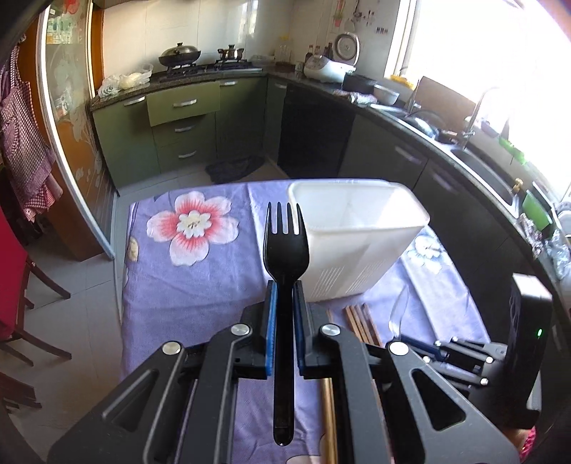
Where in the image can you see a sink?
(475, 164)

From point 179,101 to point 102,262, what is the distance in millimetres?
1099

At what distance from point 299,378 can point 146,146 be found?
1.619 metres

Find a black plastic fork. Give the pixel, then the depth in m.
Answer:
[286, 246], 0.119 m

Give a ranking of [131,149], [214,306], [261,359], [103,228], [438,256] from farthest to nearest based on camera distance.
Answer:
[131,149], [103,228], [438,256], [214,306], [261,359]

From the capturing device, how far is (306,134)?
47.70 inches

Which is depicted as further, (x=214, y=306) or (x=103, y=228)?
(x=103, y=228)

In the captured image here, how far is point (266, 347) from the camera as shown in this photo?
0.230 ft

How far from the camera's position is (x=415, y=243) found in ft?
1.288

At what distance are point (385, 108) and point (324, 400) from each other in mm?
1168

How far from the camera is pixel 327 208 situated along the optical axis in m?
0.222

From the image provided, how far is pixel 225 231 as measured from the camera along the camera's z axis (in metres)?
0.359

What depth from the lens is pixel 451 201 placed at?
1.954 feet

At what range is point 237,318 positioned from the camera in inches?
10.42

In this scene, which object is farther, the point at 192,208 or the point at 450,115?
the point at 450,115

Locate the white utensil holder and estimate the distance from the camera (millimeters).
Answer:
[360,232], 174 millimeters

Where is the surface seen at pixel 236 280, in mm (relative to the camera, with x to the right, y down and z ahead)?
(-66, 66, 301)

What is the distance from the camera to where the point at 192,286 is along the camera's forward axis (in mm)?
285

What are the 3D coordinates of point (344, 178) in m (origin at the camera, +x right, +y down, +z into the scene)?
(0.315, -0.287, 1.079)

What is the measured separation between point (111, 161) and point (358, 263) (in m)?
1.686
